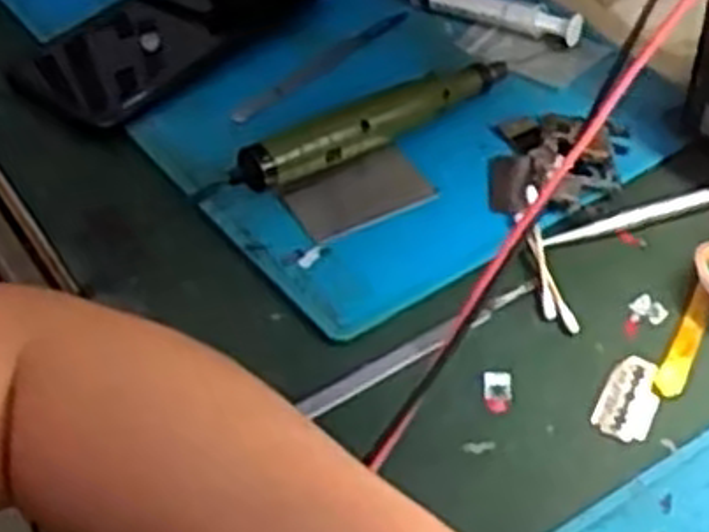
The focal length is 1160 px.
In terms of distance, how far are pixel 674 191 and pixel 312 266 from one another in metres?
0.179

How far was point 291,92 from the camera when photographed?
0.605 metres

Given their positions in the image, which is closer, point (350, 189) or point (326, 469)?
point (326, 469)

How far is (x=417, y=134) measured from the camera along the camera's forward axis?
57.0cm

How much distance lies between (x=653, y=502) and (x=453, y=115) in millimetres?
235

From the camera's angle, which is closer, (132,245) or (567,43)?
(132,245)

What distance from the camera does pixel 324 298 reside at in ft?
1.655

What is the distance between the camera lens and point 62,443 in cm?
38.9

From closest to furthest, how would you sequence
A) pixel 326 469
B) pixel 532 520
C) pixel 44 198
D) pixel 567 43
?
pixel 326 469, pixel 532 520, pixel 44 198, pixel 567 43

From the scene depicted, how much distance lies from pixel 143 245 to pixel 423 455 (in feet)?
0.522

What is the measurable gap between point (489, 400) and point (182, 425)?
5.37 inches

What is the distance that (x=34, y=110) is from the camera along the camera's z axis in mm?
588

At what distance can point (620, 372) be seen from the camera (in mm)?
474

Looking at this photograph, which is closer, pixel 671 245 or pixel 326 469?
pixel 326 469

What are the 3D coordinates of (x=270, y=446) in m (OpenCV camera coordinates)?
(-0.027, 0.059, 0.381)

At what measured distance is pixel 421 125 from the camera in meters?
0.572

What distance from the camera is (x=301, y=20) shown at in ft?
2.120

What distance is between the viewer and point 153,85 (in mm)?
603

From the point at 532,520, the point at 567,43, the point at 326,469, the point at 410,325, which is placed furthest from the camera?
the point at 567,43

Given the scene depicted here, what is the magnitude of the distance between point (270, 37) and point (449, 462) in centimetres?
28.5

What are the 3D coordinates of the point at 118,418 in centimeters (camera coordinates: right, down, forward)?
(-7.7, 5.0, 39.0)

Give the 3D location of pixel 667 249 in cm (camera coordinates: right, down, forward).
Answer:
(14.3, -0.8, 51.9)
